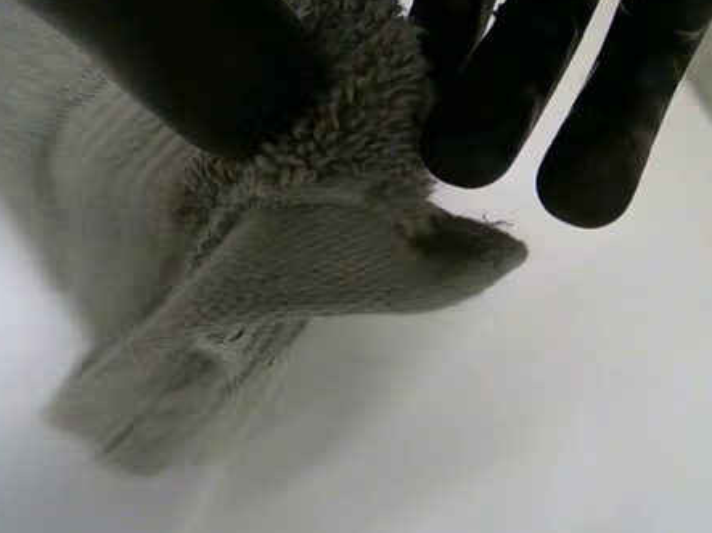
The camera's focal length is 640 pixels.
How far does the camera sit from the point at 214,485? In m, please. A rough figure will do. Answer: 0.25 m
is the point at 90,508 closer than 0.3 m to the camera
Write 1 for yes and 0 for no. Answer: 1
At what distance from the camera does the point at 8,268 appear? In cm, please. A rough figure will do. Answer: 24 cm
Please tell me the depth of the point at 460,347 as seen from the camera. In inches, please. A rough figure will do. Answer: 13 in
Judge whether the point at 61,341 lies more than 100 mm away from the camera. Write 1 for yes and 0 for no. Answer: 1
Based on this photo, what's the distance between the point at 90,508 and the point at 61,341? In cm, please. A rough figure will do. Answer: 6 cm
